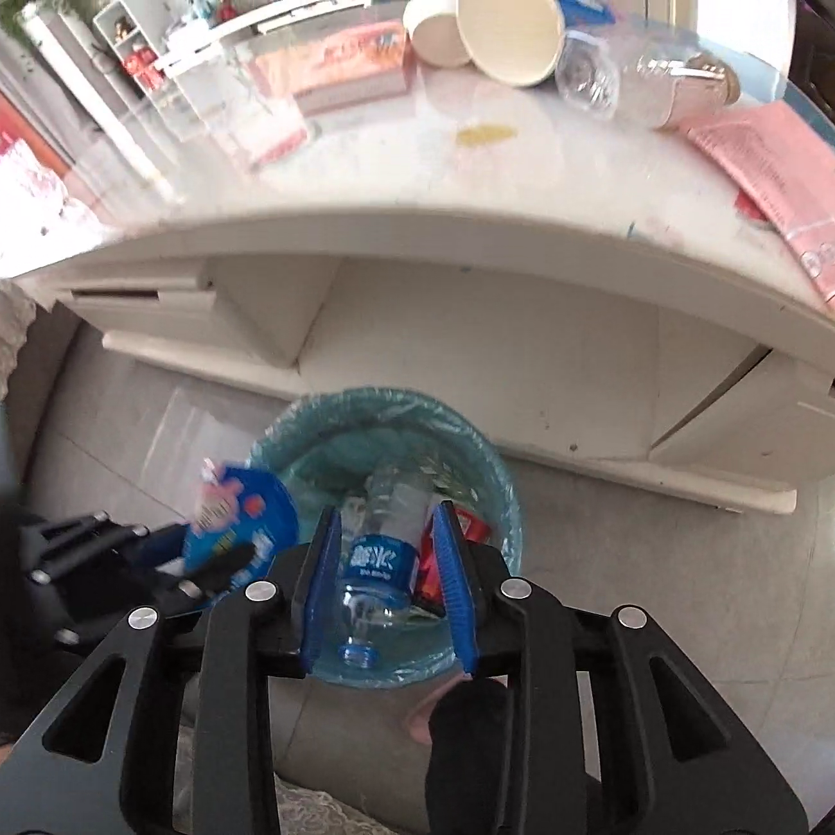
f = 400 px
Query: If the blue label at (x=381, y=557) is tapped gently on its right side as the camera sees it, so it shifts a bit, are the blue packet at (x=221, y=520) and the blue label at (x=381, y=557) closer together or further apart afterwards?
Result: closer together
Query: If you set aside whichever of the blue packet at (x=221, y=520) and the blue label at (x=381, y=557) is farther from the camera, is the blue packet at (x=221, y=520) what remains?
Result: yes
Query: Someone told to hand over the right one of the blue packet at (x=221, y=520) and the blue label at (x=381, y=557), as seen in this photo, gives the blue packet at (x=221, y=520). Was that wrong?
Result: yes
